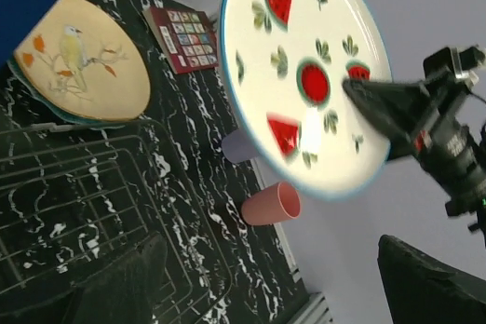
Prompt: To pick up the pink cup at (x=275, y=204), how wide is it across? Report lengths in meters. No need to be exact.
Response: 0.07 m

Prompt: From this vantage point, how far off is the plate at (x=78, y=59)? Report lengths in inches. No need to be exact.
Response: 20 in

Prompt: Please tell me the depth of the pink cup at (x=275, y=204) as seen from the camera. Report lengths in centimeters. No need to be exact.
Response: 69 cm

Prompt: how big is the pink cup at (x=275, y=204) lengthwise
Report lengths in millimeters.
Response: 121 mm

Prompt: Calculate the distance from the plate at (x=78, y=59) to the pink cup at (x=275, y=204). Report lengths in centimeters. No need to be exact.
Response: 39 cm

